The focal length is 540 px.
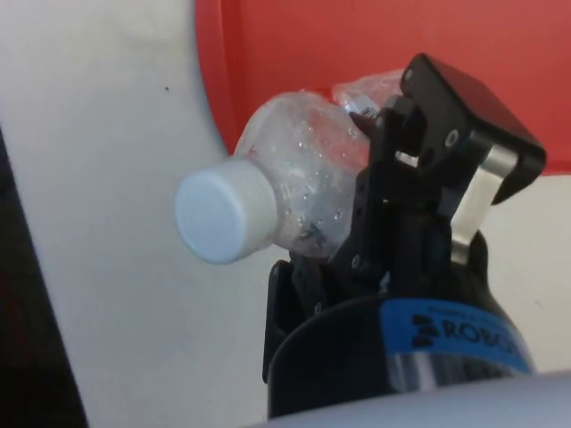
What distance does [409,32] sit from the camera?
0.47m

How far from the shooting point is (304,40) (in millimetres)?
471

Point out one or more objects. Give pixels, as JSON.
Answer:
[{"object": "white screw cap", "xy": [221, 217]}]

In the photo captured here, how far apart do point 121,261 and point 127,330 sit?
89 millimetres

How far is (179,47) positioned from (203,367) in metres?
0.36

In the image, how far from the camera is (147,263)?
577mm

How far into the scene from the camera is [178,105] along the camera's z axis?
0.50m

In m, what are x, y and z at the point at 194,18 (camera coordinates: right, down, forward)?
(-0.080, -0.176, 0.468)

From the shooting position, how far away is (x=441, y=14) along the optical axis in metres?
0.46

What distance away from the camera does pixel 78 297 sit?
23.57 inches

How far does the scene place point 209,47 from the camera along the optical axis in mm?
452

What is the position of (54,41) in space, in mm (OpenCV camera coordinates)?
(-204, -160, 480)

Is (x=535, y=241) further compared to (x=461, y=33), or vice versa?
(x=535, y=241)

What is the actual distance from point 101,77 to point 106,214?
13.8 centimetres

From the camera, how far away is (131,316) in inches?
23.92

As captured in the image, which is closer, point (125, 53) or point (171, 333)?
point (125, 53)

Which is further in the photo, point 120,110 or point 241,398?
point 241,398

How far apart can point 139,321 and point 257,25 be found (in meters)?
0.34
